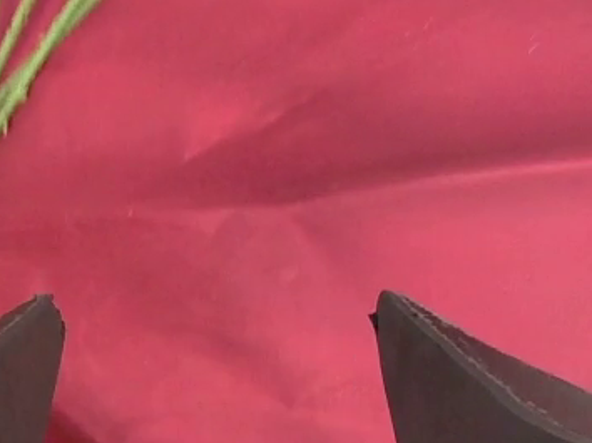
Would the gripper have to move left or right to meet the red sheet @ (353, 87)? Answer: Right, no doubt.
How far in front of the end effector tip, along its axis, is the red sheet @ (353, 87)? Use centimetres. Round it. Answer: Looks like 14 cm.
